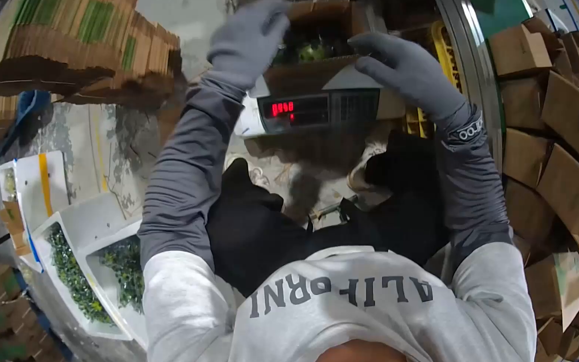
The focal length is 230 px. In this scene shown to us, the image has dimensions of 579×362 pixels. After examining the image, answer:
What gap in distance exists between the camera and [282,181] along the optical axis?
711 millimetres

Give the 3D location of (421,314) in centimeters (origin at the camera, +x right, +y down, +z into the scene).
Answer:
(12.0, 11.8, 15.5)

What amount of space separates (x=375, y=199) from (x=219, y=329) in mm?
640

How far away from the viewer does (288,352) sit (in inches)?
6.21

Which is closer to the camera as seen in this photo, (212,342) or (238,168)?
(212,342)

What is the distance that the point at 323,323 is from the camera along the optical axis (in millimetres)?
185

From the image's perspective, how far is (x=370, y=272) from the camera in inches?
8.78

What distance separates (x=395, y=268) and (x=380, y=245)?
0.152m

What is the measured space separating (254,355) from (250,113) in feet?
1.749

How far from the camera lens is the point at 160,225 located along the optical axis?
23.0 centimetres

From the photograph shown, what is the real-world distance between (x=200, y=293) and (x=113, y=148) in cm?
77.2

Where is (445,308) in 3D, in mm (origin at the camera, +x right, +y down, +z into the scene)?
(147, 115, 150)

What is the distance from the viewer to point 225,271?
30.0 centimetres

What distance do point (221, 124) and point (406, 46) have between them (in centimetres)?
23.7

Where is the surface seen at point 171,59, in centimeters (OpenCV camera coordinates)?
(-37.6, -39.8, 59.0)

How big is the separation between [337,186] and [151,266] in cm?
59.6

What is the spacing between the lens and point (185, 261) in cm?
21.7

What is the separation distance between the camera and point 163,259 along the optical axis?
0.686 feet

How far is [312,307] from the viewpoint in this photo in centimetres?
20.2
